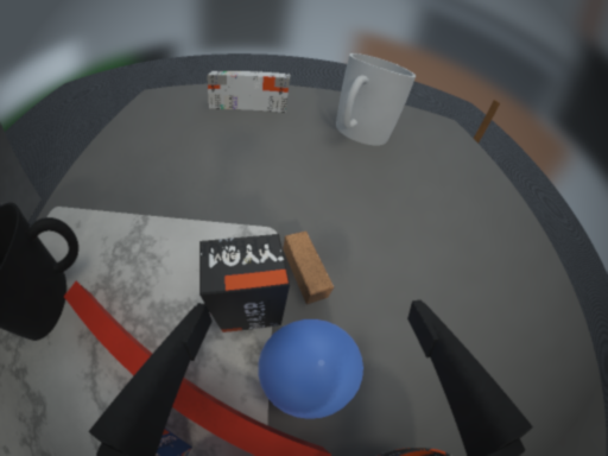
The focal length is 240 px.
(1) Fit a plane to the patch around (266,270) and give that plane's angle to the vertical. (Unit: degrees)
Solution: 90°.
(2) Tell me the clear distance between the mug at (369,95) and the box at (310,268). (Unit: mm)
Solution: 172 mm.
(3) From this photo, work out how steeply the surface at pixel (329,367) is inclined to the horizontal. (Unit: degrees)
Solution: 9°.
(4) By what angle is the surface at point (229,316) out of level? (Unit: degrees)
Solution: 90°.
